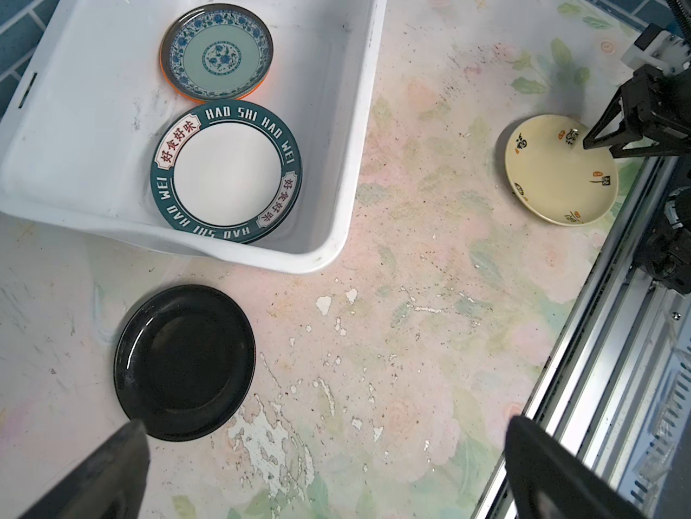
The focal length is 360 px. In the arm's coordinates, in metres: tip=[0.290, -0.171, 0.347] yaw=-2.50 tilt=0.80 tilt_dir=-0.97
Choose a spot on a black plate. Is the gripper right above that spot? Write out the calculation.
Black plate: pixel (184, 354)
Going straight down, the gripper lands at: (308, 376)
Gap right in the image ≈ -0.137 m
Gap up in the image ≈ 0.022 m
Image right, in the arm's axes = (cos(yaw), sin(yaw)) = (cos(-2.50), sin(-2.50)) = (-0.801, -0.598)
Image up, in the arm's axes = (-sin(yaw), cos(yaw)) = (0.598, -0.801)
Move = gap right * image right + gap up * image up = -0.137 * (-0.801, -0.598) + 0.022 * (0.598, -0.801) = (0.123, 0.064) m
New position = tip + move = (0.290, -0.171) + (0.123, 0.064) = (0.413, -0.107) m
Length of the move = sqrt(0.123^2 + 0.064^2) = 0.139 m
Lined up (within 0.02 m)? 0.139 >= 0.02, so no
